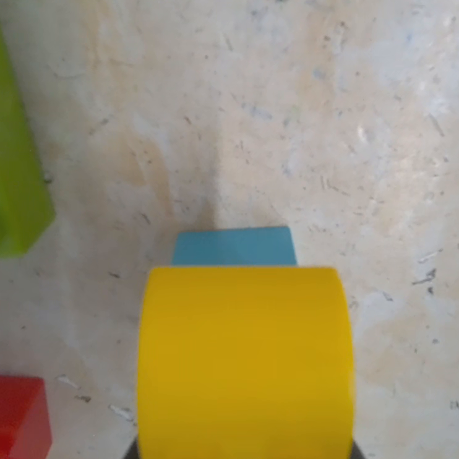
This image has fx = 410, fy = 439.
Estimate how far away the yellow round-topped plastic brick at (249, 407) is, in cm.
6.4
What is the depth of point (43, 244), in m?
0.118
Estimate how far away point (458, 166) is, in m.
0.109
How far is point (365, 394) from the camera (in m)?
0.143
